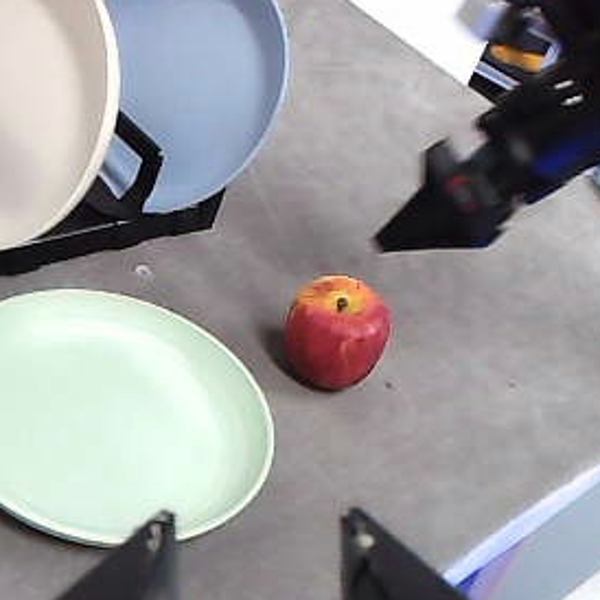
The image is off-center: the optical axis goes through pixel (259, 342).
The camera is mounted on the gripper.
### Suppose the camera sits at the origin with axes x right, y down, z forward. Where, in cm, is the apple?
(5.1, -1.6, 64.7)

